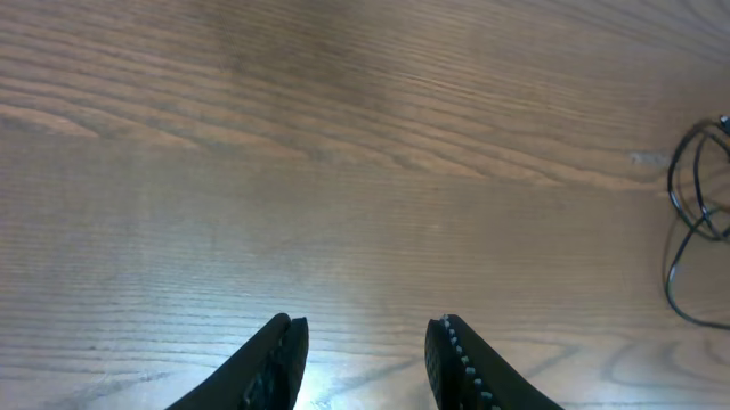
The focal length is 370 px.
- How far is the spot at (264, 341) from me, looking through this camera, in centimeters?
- 8 cm
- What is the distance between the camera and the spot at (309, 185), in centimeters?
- 33 cm
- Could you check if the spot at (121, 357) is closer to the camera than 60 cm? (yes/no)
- yes
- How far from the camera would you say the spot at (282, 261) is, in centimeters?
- 32 cm
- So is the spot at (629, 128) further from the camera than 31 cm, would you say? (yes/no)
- yes
